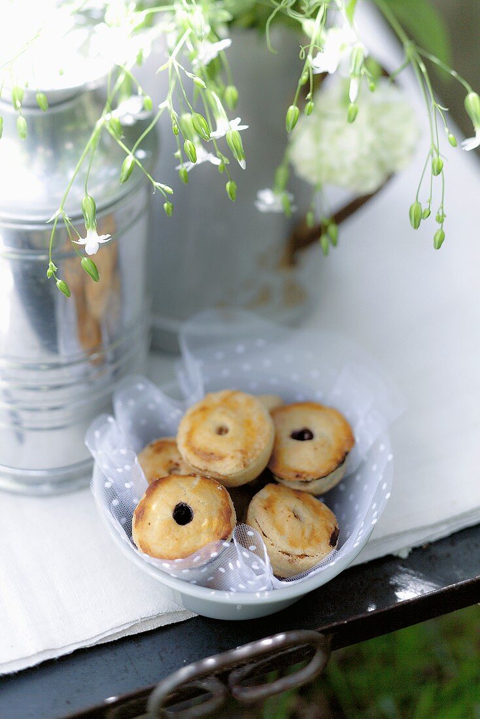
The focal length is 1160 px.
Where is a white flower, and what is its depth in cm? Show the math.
Location: (356, 139)
Edges: (290, 159), (414, 116)
Size in pixels = √((414 − 290)² + (159 − 116)²) = 131 px
Actual size ≈ 9.4 cm
Depth = focal length × actual size / size in pixels = 1160 × 9.4 / 131 = 83.2 cm
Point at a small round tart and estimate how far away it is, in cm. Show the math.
Location: (182, 516)
Edges: (131, 533), (231, 501)
Size in pixels = √((231 − 131)² + (533 − 501)²) = 105 px
Actual size ≈ 5.9 cm
Depth = focal length × actual size / size in pixels = 1160 × 5.9 / 105 = 65.2 cm
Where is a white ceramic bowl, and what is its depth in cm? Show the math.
Location: (242, 599)
Edges: (165, 589), (359, 552)
Size in pixels = √((359 − 165)² + (589 − 552)²) = 197 px
Actual size ≈ 11.1 cm
Depth = focal length × actual size / size in pixels = 1160 × 11.1 / 197 = 65.4 cm
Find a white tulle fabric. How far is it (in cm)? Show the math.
Location: (252, 372)
Edges: (94, 474), (399, 398)
Size in pixels = √((399 − 94)² + (474 − 398)²) = 314 px
Actual size ≈ 20.6 cm
Depth = focal length × actual size / size in pixels = 1160 × 20.6 / 314 = 76.1 cm
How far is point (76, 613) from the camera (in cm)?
70.3
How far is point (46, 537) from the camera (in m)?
0.746
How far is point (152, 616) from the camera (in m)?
0.704
